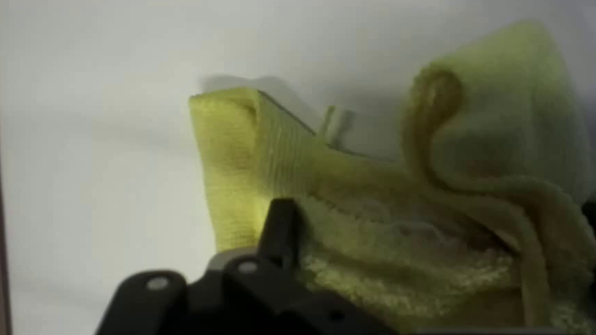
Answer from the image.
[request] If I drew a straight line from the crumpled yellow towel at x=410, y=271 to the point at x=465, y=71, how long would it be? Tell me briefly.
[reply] distance from the crumpled yellow towel at x=410, y=271 to the point at x=465, y=71 is roughly 6.0cm
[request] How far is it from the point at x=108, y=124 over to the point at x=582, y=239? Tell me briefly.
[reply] Taking depth into account, the point at x=108, y=124 and the point at x=582, y=239 are 16.1cm apart.
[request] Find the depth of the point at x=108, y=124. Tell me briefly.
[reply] From where the picture was taken, the point at x=108, y=124 is about 19.1cm away.
